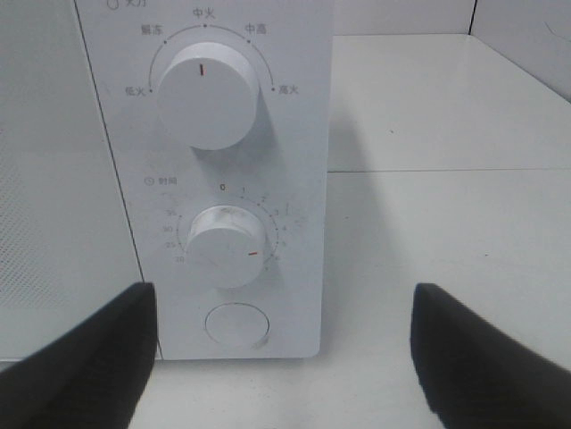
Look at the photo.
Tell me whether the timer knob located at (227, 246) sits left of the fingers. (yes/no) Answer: yes
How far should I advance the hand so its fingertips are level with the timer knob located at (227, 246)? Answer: Something like 0.077 meters.
